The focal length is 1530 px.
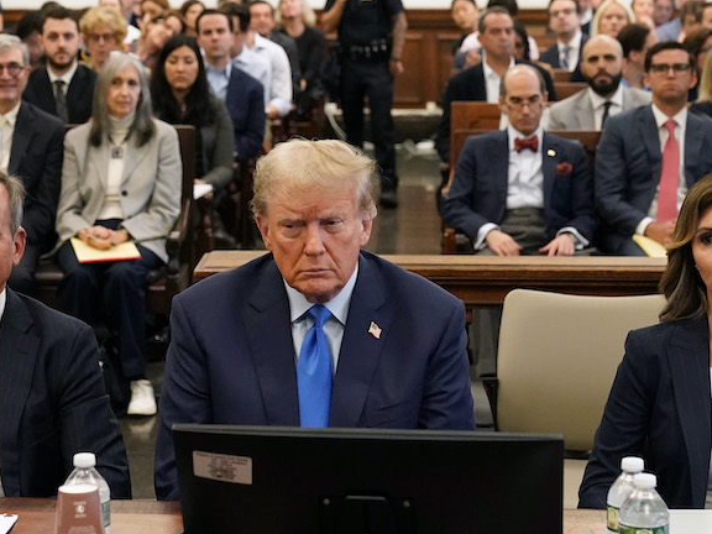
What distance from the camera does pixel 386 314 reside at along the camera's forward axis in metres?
2.91

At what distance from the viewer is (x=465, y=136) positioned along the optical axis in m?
7.43

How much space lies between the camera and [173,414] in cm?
289

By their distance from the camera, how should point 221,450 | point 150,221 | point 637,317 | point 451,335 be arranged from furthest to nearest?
point 150,221
point 637,317
point 451,335
point 221,450

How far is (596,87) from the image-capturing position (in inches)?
298

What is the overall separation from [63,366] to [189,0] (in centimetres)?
1037

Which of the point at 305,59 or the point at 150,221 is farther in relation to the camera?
the point at 305,59

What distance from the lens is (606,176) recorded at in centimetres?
639

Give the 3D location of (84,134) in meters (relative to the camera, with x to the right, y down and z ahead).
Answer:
(-1.12, -0.55, 6.26)

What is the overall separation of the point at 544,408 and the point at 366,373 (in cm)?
101

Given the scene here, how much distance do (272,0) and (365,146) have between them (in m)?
2.10

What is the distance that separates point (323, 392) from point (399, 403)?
0.16 m

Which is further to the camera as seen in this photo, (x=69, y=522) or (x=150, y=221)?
(x=150, y=221)

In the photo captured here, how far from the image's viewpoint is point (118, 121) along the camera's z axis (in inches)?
246

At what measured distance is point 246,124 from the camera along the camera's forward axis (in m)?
8.66

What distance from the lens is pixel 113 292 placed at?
6.03m

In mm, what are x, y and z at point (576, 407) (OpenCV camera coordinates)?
(533, 339, 3751)

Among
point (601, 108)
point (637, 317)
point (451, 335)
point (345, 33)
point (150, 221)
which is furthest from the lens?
point (345, 33)

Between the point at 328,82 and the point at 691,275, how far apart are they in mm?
9125

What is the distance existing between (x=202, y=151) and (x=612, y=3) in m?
3.68

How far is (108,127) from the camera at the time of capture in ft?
20.4

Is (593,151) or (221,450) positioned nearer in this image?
(221,450)

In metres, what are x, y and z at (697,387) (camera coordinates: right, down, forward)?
(0.66, 0.23, 3.01)
